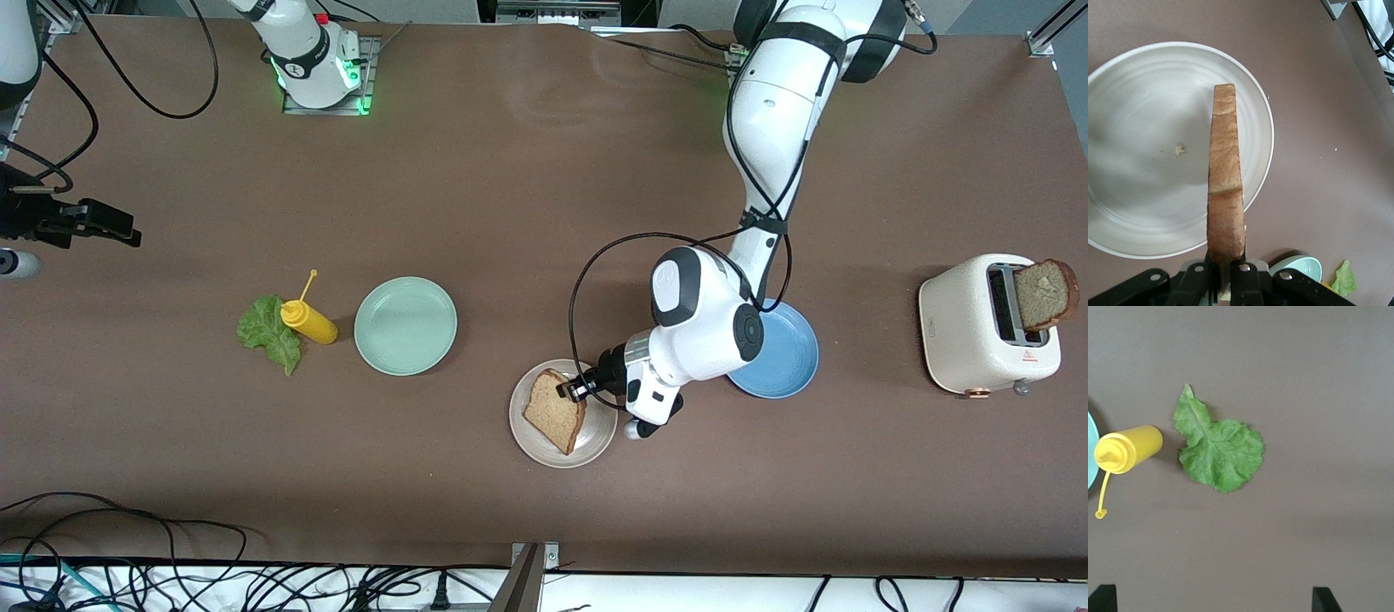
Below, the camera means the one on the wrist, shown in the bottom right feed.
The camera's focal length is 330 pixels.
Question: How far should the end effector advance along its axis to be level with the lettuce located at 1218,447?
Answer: 352 mm

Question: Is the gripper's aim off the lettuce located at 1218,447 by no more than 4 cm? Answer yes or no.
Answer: no

